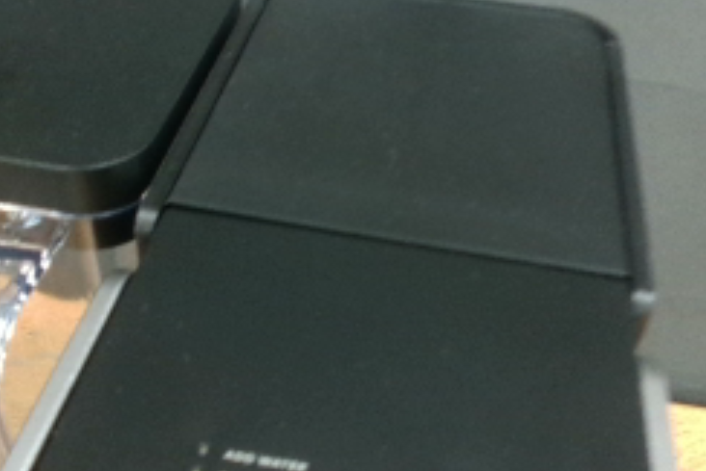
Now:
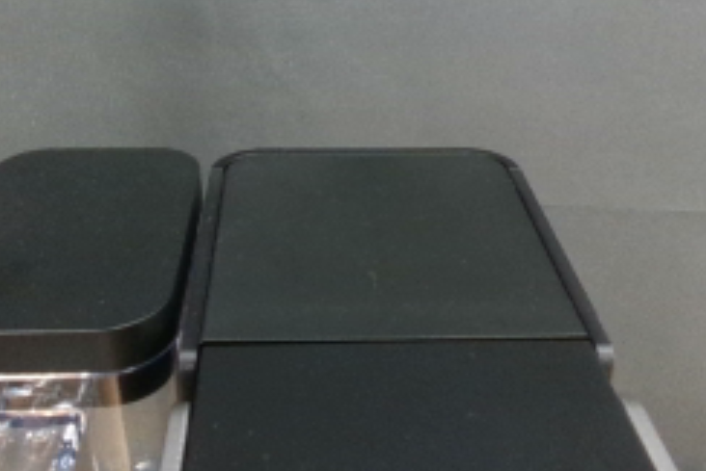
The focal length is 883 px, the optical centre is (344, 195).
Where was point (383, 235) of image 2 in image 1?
[421, 106]
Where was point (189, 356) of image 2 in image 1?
[149, 217]
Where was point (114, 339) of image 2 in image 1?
[80, 179]
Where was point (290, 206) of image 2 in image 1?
[325, 53]
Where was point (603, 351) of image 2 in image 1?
[641, 298]
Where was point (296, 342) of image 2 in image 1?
[274, 222]
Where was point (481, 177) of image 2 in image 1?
[566, 51]
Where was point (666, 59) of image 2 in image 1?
out of view
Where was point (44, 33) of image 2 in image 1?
out of view
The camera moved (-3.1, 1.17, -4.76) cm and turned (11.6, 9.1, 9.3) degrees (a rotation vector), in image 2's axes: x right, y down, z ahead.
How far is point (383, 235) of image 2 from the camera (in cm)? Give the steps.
Match in image 1: (421, 106)
Lens distortion: small
Without the rotation = (421, 106) rotated by (-11.6, -9.1, -9.3) degrees = (280, 285)
Parallax in x = 280 - 383 = -103 px
Pixels from centre = 280 - 344 = -64 px
Depth = (focal length * move right - pixels from centre * move ahead) / parallax = (883 * (-3.1) - (-64) * (-4.76)) / (-103) = (-2737.3 - 304.64) / (-103) = -3041.94 / (-103) = 29.5 cm
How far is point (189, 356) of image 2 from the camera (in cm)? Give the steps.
Match in image 1: (149, 217)
Lens distortion: small
Without the rotation = (149, 217) rotated by (-11.6, -9.1, -9.3) degrees = (9, 451)
Parallax in x = 9 - 189 = -180 px
Pixels from centre = 9 - 344 = -335 px
Depth = (focal length * move right - pixels from centre * move ahead) / parallax = (883 * (-3.1) - (-335) * (-4.76)) / (-180) = (-2737.3 - 1594.6) / (-180) = -4331.9 / (-180) = 24.1 cm
